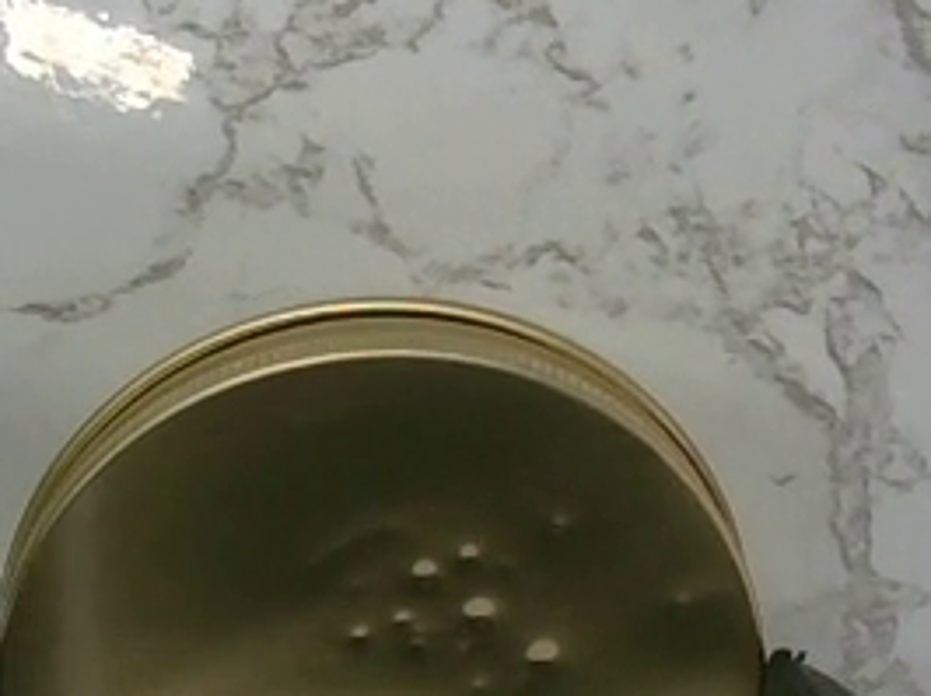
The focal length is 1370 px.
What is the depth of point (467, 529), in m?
0.136
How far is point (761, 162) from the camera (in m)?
0.137
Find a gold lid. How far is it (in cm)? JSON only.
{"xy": [379, 606], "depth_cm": 13.9}
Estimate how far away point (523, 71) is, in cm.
13.2
